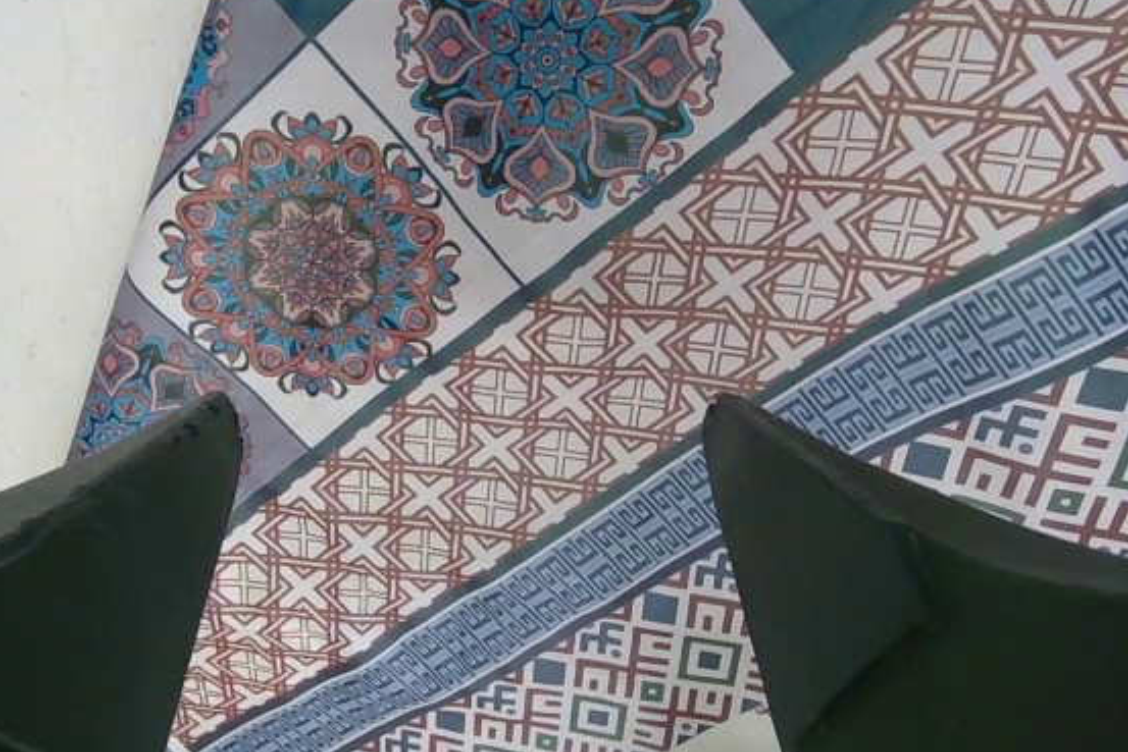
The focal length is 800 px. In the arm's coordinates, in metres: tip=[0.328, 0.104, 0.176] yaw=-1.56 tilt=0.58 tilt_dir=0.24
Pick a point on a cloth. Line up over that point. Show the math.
Cloth: at (584, 129)
Going straight down, the gripper lands at: (537, 239)
Offset right in the picture ≈ 0.015 m
Offset up in the picture ≈ 0.040 m
Picture right, in the arm's axes = (cos(yaw), sin(yaw)) = (cos(-1.56), sin(-1.56)) = (0.011, -1.000)
Picture up, in the arm's axes = (-sin(yaw), cos(yaw)) = (1.000, 0.011)
Move = offset right * picture right + offset up * picture up = 0.015 * (0.011, -1.000) + 0.040 * (1.000, 0.011) = (0.040, -0.015) m
New position = tip + move = (0.328, 0.104) + (0.040, -0.015) = (0.368, 0.089) m
Length of the move = sqrt(0.040^2 + (-0.015)^2) = 0.043 m
Lined up to begin with (within 0.02 m)? 0.043 >= 0.02, so no
